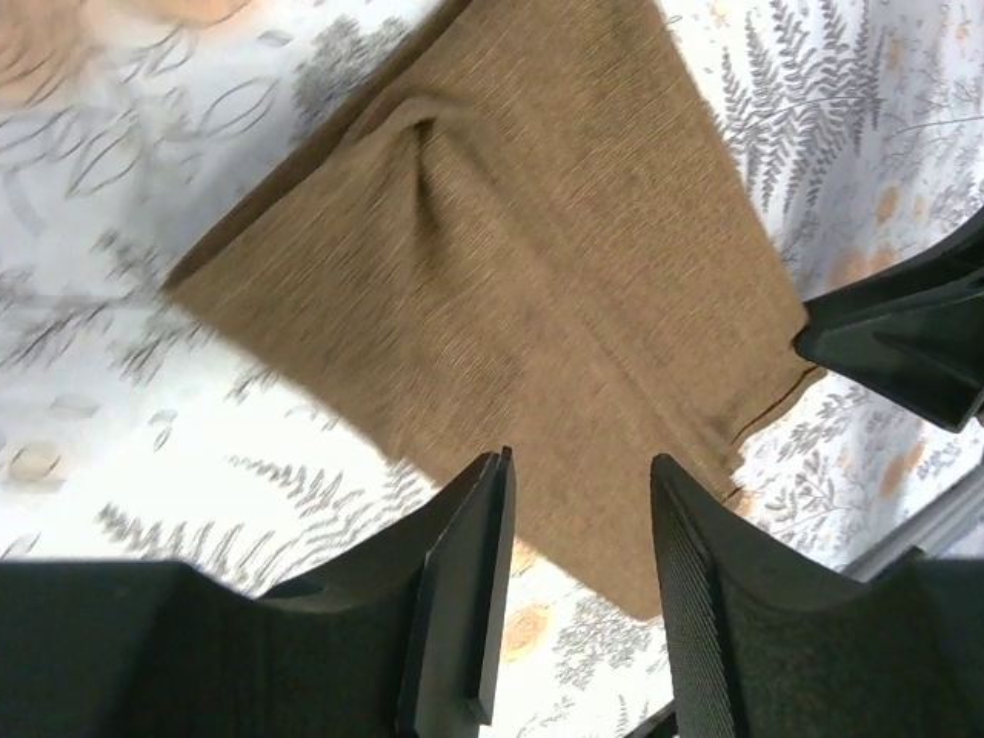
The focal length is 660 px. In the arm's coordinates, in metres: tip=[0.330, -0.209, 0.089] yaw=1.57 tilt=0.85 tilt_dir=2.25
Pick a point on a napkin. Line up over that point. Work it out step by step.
Napkin: pixel (517, 277)
Where the gripper would land: (429, 376)
Gap right in the image ~ 0.030 m
Gap up in the image ~ 0.026 m
Image right, in the arm's axes = (cos(yaw), sin(yaw)) = (cos(1.57), sin(1.57)) = (0.001, 1.000)
Image up, in the arm's axes = (-sin(yaw), cos(yaw)) = (-1.000, 0.001)
Move = gap right * image right + gap up * image up = 0.030 * (0.001, 1.000) + 0.026 * (-1.000, 0.001) = (-0.026, 0.030) m
Target = tip + move = (0.330, -0.209) + (-0.026, 0.030) = (0.304, -0.179) m
Length of the move = sqrt((-0.026)**2 + 0.030**2) = 0.040 m
Lined up before the move (within 0.02 m)? 0.040 >= 0.02, so no
